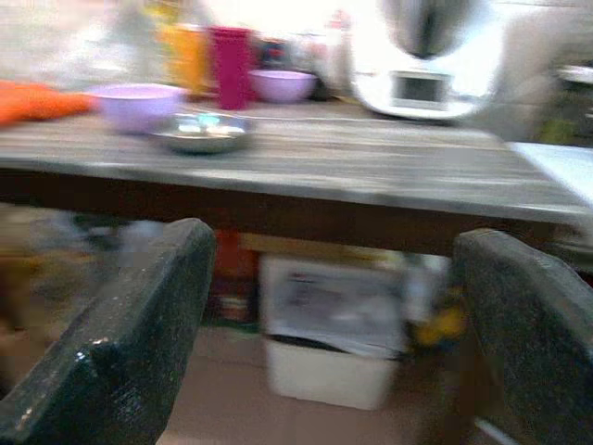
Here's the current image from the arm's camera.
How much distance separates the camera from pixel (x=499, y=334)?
~7.9 centimetres
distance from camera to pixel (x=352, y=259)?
~101.0 centimetres
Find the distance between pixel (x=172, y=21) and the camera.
~97.1 centimetres
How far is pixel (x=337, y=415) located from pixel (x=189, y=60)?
~92.5 centimetres
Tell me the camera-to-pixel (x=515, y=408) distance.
~7.3 centimetres
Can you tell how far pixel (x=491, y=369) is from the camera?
~8.1 centimetres
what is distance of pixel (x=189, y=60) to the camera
~82.7 centimetres
